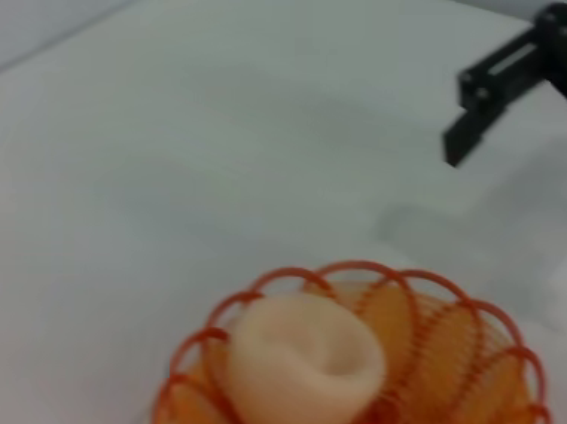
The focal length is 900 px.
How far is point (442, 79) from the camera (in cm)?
72.3
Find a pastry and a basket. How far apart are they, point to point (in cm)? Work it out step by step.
Pastry: at (301, 369), depth ≈ 33.0 cm
Basket: at (490, 403), depth ≈ 36.5 cm
Offset across the image ≈ 8.0 cm
Depth offset = 36.5 - 33.0 = 3.5 cm
Distance = √(offset across the image² + depth offset²) = √(8.0² + 3.5²) = 8.7 cm
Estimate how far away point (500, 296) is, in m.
0.483
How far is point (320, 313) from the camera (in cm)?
35.5
